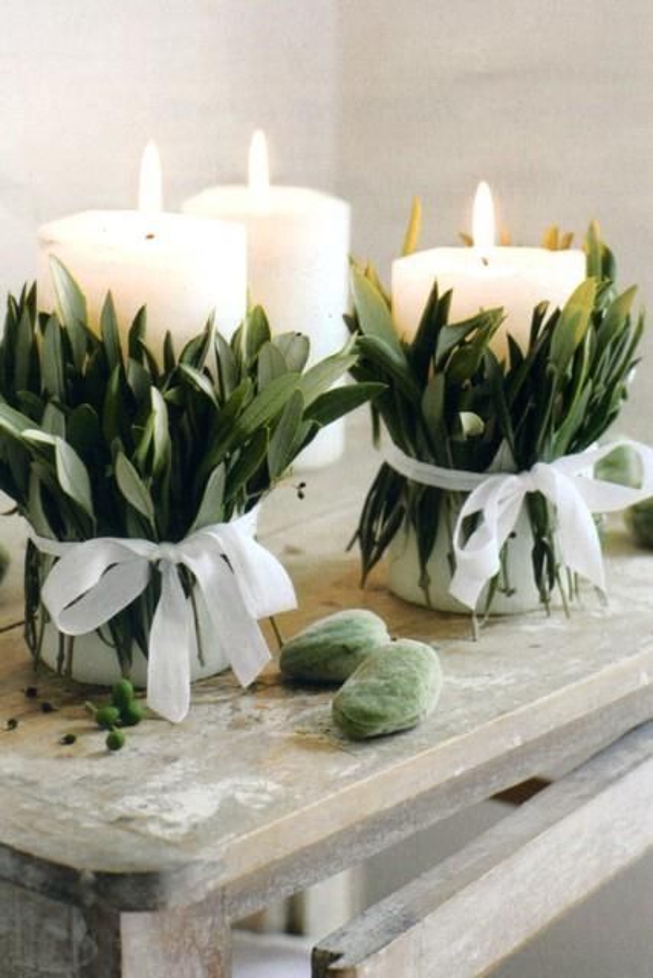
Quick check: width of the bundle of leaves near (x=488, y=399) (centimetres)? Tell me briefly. Best guess: 14.9 cm.
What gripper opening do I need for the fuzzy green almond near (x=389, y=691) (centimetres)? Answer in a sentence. It's about 3.0 cm across.
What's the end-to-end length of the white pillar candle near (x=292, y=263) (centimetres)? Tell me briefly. Roughly 15.4 cm.
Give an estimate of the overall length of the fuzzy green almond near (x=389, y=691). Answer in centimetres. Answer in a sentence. I'd put the fuzzy green almond near (x=389, y=691) at 4.4 cm.
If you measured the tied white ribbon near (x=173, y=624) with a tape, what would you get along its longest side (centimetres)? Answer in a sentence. That's around 9.3 cm.
